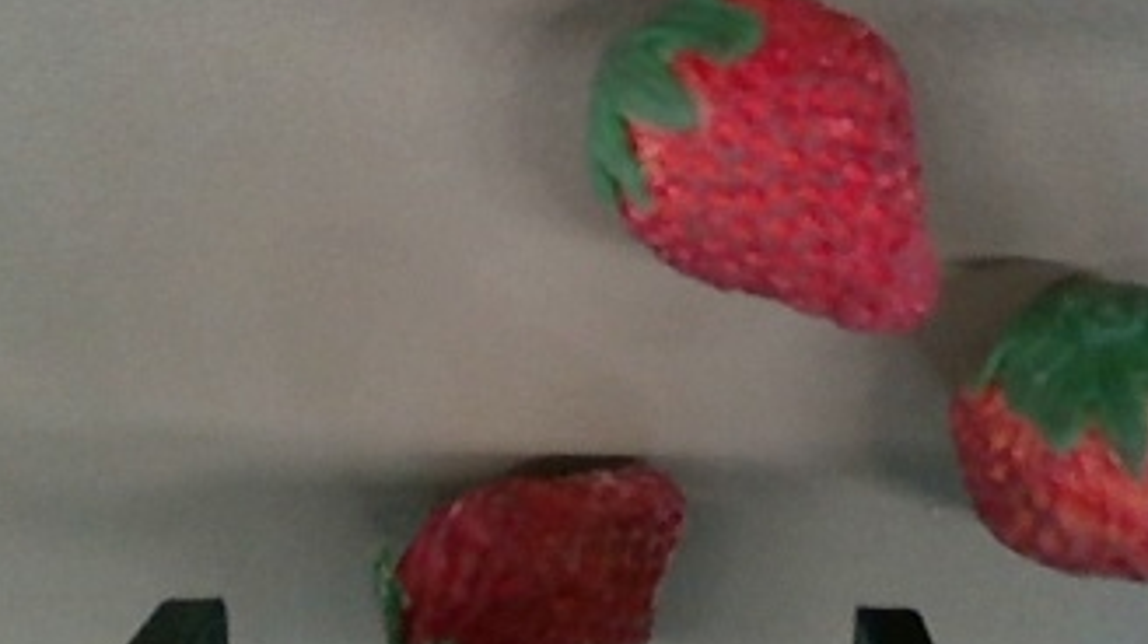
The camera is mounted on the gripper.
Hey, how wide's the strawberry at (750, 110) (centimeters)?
3.8 cm.
